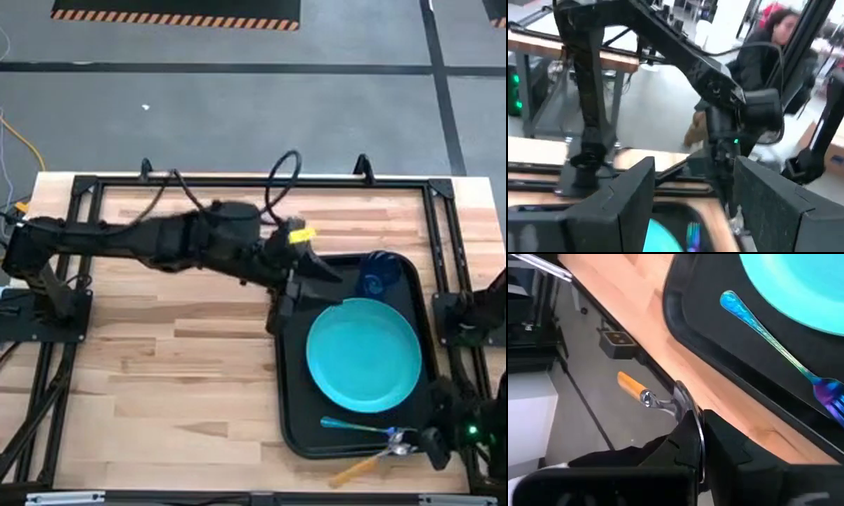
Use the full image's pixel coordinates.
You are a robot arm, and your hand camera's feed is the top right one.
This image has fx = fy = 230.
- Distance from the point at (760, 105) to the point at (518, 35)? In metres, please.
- 1.487 metres
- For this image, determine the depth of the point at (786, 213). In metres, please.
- 0.065 metres
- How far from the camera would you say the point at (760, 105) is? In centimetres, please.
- 38.2 centimetres
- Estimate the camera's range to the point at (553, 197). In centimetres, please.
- 51.3 centimetres
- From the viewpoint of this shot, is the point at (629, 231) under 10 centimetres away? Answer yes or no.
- yes
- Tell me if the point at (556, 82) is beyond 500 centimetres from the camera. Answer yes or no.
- no
